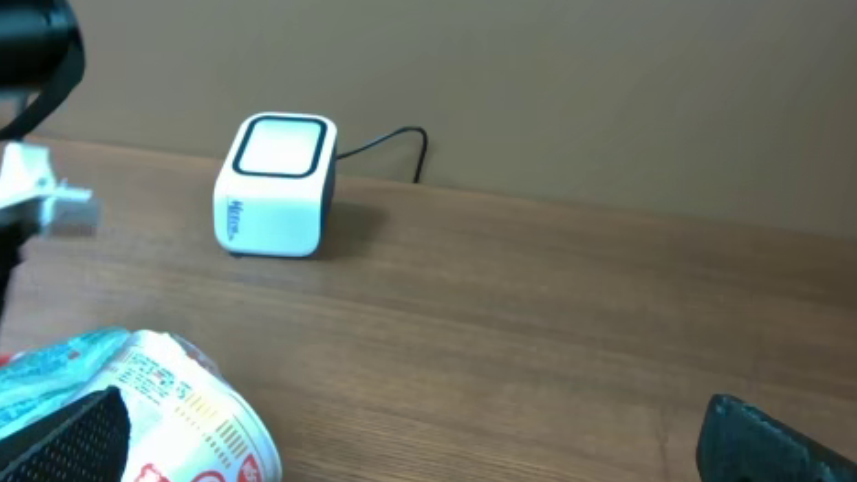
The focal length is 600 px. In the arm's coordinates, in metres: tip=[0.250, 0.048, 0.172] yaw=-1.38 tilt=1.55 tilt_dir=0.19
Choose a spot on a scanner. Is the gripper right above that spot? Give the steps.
Scanner: at (279, 182)
Spot straight below the gripper: below the picture
Offset right in the picture ~ -0.106 m
Offset up in the picture ~ 0.370 m
Picture right, in the arm's axes = (cos(yaw), sin(yaw)) = (cos(-1.38), sin(-1.38)) = (0.190, -0.982)
Picture up, in the arm's axes = (-sin(yaw), cos(yaw)) = (0.982, 0.190)
Move = offset right * picture right + offset up * picture up = -0.106 * (0.190, -0.982) + 0.370 * (0.982, 0.190) = (0.343, 0.174) m
Target = tip + move = (0.250, 0.048) + (0.343, 0.174) = (0.593, 0.222) m
Length of the move = sqrt(0.343**2 + 0.174**2) = 0.385 m
Lined up (within 0.02 m)? 0.385 >= 0.02, so no
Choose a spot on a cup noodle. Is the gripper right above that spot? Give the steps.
Cup noodle: at (182, 444)
Spot straight below the gripper: below the picture
Offset right in the picture ~ -0.083 m
Offset up in the picture ~ 0.091 m
Picture right, in the arm's axes = (cos(yaw), sin(yaw)) = (cos(-1.38), sin(-1.38)) = (0.190, -0.982)
Picture up, in the arm's axes = (-sin(yaw), cos(yaw)) = (0.982, 0.190)
Move = offset right * picture right + offset up * picture up = -0.083 * (0.190, -0.982) + 0.091 * (0.982, 0.190) = (0.074, 0.099) m
Target = tip + move = (0.250, 0.048) + (0.074, 0.099) = (0.324, 0.147) m
Length of the move = sqrt(0.074**2 + 0.099**2) = 0.124 m
Lined up (within 0.02 m)? 0.124 >= 0.02, so no
